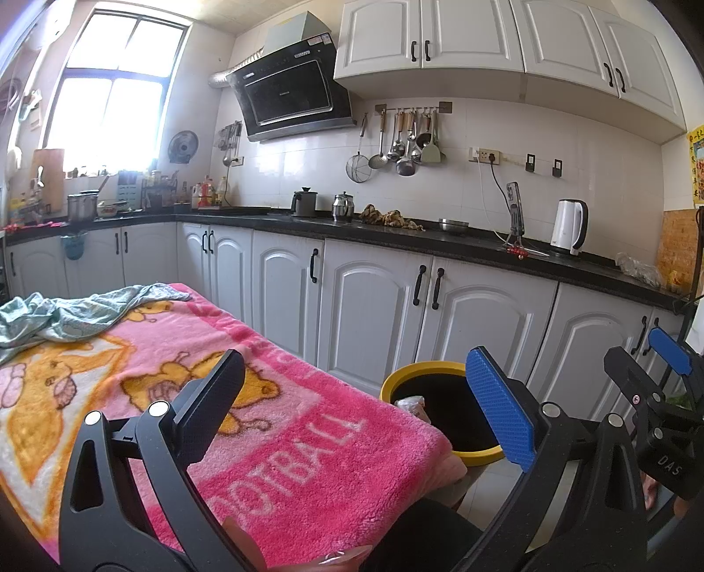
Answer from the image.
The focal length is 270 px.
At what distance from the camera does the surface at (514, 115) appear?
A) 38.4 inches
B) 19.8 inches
A)

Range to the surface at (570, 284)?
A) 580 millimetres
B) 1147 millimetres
A)

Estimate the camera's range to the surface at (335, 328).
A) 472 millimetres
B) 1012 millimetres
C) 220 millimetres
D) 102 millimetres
B)

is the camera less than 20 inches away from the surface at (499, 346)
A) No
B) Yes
A)

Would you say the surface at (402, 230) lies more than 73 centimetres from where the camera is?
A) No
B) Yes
B)

